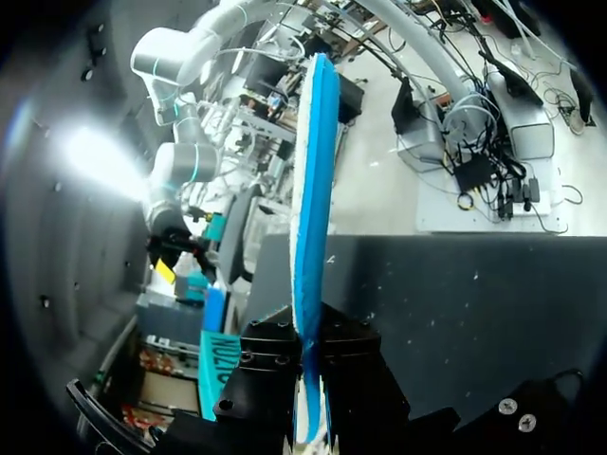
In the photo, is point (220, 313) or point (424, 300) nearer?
point (424, 300)

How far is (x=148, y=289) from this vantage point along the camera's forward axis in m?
3.904

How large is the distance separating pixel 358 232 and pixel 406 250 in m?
1.157

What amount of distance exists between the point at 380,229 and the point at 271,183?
2494mm

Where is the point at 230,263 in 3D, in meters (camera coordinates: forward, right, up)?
(1.240, -0.537, -0.192)

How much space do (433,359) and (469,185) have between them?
835mm

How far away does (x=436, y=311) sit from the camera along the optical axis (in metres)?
0.165

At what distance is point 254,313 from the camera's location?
1.973 feet

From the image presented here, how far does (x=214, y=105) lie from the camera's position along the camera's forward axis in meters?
1.536

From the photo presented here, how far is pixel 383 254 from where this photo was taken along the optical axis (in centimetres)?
25.1

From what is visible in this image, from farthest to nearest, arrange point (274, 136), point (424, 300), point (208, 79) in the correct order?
1. point (208, 79)
2. point (274, 136)
3. point (424, 300)

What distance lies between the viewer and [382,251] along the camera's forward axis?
0.255m

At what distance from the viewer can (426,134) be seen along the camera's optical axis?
693 mm

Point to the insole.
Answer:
(309,217)

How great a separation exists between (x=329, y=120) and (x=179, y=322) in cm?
195.1

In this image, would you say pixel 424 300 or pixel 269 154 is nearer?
pixel 424 300

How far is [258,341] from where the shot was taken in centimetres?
7.5

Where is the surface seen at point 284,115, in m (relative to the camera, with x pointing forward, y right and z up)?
(2.074, -0.339, 1.432)
